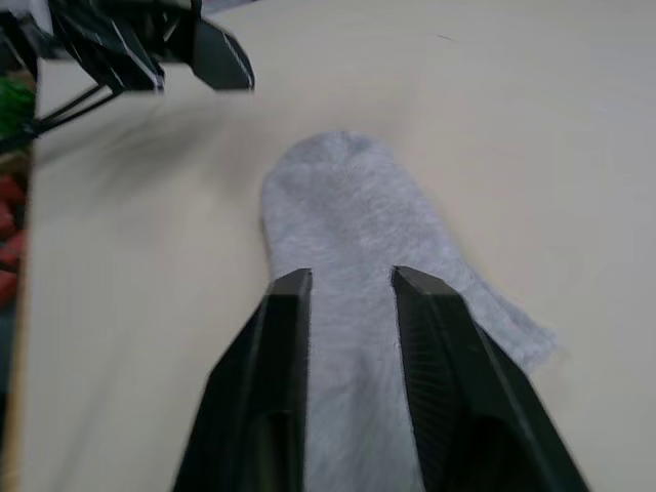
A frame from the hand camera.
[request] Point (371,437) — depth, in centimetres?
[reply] 12.3cm
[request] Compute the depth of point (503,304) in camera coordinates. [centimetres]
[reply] 15.1cm
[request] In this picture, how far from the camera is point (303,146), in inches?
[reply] 9.4in
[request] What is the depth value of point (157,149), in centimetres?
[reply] 29.8cm
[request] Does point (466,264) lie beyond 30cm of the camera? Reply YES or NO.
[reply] NO
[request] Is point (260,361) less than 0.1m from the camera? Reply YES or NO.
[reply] YES
